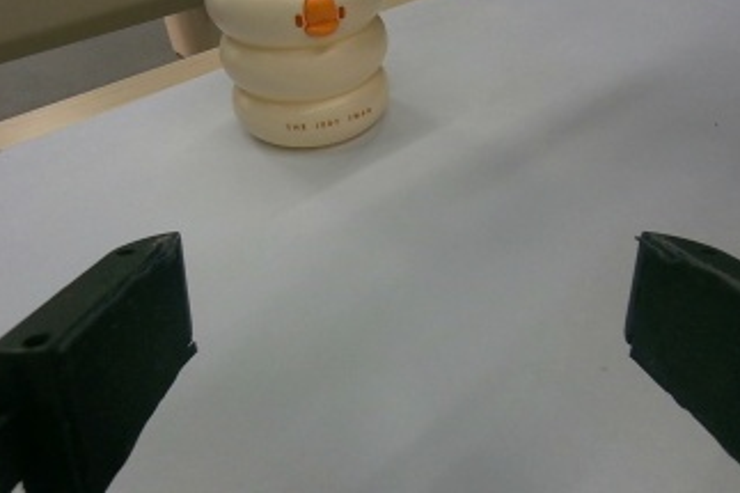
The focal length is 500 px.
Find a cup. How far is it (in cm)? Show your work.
Pixel: (301, 47)
Edge pixels: (222, 47), (387, 43)
Apparent span = √((387 − 222)² + (47 − 43)²) = 165 px
Real span ≈ 9.6 cm
Distance from the camera = focal length × real span ÷ apparent span = 500 × 9.6 ÷ 165 = 29.1 cm
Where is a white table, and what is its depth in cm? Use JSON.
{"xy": [479, 173], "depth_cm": 28.8}
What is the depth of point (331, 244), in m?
0.253
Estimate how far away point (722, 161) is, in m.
0.282
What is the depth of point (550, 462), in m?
0.169
